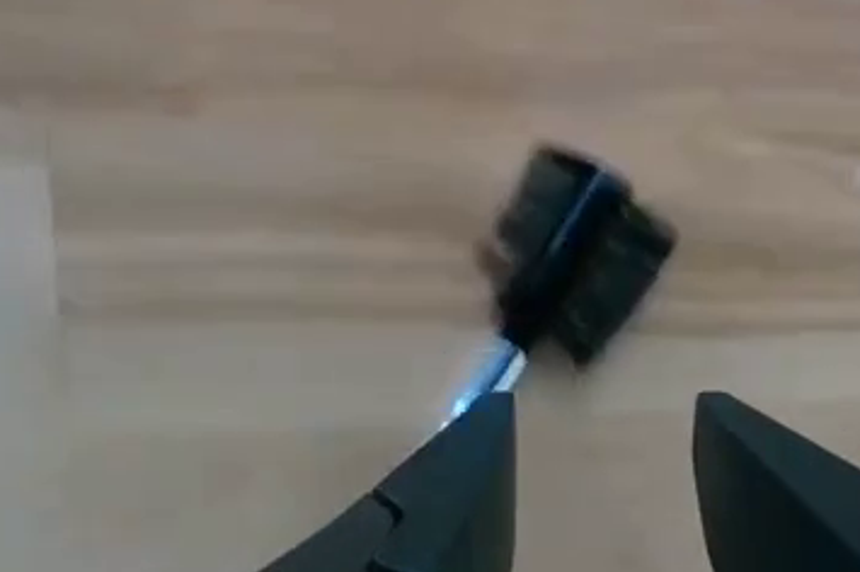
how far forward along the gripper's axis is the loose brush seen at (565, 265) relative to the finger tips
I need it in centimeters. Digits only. 1.8
